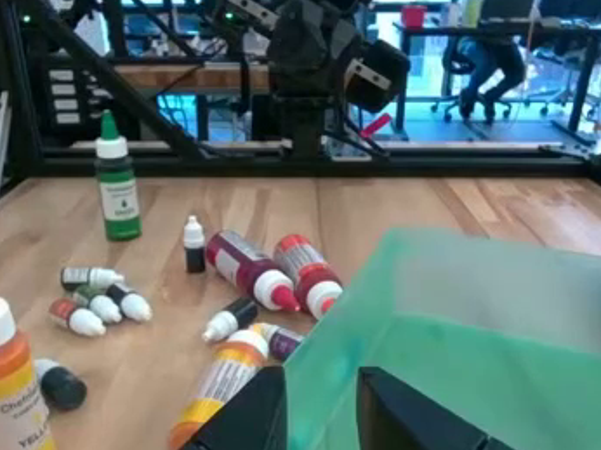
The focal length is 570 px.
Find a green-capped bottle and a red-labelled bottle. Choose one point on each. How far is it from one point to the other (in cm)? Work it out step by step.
Green-capped bottle: pixel (113, 162), depth: about 51.8 cm
Red-labelled bottle: pixel (240, 261), depth: about 44.0 cm
Offset in the image plane: about 15.5 cm
Depth offset = 51.8 - 44.0 = 7.8 cm
Distance = sqrt(offset in the image plane^2 + depth offset^2) = sqrt(15.5^2 + 7.8^2) = 17.4 cm
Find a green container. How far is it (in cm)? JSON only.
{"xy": [556, 341], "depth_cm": 38.3}
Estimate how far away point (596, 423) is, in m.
0.318
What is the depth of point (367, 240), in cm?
54.8
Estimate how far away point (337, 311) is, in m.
0.304
